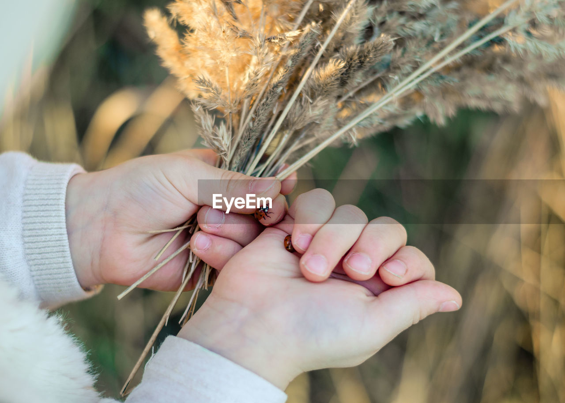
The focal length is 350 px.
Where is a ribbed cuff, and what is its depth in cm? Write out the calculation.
Pixel: (50, 233)
Edge pixels: (43, 162), (56, 304)
Size in the image = √((56 - 43)² + (304 - 162)²) = 143 px
True size ≈ 5.7 cm
Depth = focal length · true size / size in the image = 350 · 5.7 / 143 = 14.0 cm
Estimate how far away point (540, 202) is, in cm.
18.6
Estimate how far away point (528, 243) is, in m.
0.188
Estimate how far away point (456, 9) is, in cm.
10.8
